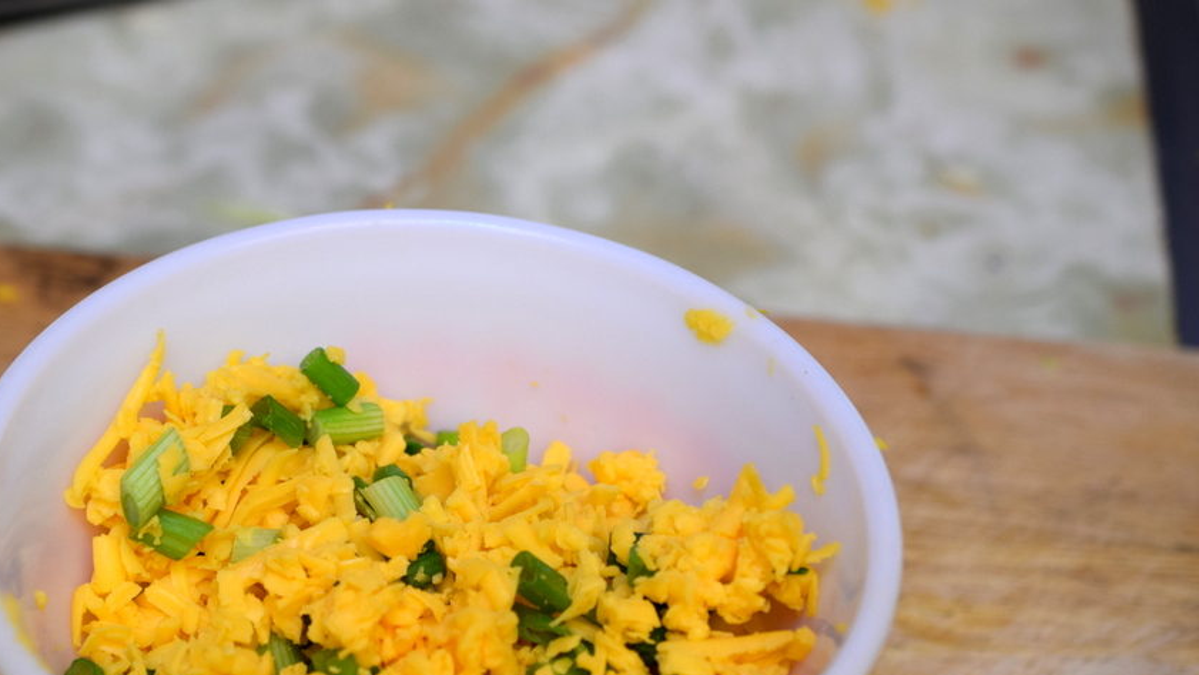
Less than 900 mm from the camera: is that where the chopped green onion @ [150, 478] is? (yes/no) Yes.
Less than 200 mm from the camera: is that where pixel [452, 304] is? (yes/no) No.
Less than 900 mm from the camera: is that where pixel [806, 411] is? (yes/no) Yes.
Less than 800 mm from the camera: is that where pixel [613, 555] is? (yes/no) Yes.
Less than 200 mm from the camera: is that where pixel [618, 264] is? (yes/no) No.
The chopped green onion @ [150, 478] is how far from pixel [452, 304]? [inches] About 3.2 in.
